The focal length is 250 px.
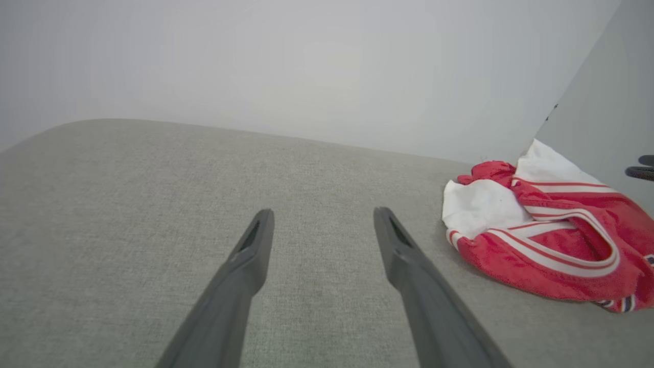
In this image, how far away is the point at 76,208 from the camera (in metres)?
0.220

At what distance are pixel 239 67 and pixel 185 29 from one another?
11.1cm

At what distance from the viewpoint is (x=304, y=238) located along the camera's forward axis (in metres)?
0.229

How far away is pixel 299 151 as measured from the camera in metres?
0.371

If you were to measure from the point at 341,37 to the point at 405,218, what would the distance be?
15.12 inches

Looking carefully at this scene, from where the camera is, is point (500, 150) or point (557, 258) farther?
point (500, 150)

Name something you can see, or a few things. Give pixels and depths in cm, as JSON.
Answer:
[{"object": "garment", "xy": [552, 239], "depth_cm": 23.3}]

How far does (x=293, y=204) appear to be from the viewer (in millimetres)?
265

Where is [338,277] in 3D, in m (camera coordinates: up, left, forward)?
(-0.081, -0.011, 0.203)

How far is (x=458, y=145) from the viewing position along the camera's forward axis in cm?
66.5

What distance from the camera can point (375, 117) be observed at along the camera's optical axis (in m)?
0.597

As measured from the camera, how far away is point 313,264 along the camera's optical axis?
0.208 meters

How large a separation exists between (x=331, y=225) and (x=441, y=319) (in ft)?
0.616

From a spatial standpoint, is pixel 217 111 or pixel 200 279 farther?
pixel 217 111

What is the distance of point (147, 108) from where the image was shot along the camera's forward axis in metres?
0.533

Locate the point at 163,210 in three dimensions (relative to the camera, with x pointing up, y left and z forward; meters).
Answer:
(-0.031, 0.150, 0.232)

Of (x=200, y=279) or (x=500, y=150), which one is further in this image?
(x=500, y=150)

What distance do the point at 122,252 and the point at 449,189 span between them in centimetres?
35.3
